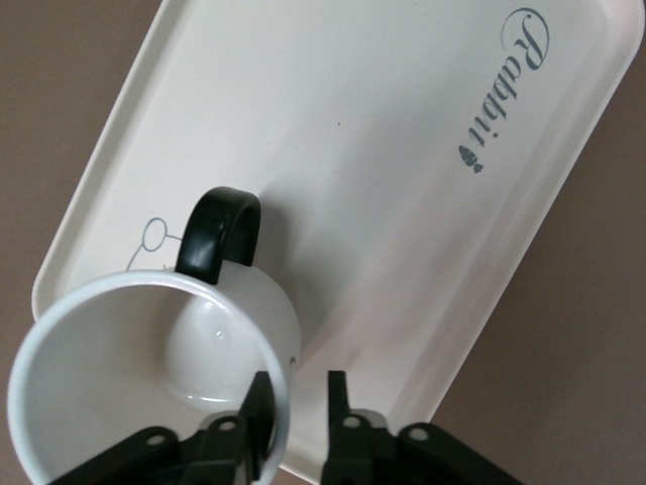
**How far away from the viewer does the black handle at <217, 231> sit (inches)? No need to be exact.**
6

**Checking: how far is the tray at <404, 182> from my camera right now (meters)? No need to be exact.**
0.21

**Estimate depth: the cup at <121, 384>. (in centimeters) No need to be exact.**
18

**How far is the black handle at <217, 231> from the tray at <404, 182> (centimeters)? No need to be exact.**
11

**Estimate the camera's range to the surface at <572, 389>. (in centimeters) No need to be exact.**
22

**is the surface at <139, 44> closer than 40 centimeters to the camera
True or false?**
true

